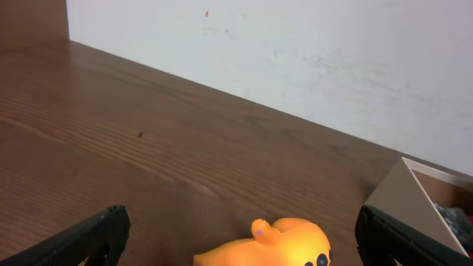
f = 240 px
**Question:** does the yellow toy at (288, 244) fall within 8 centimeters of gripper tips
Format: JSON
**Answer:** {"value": false}

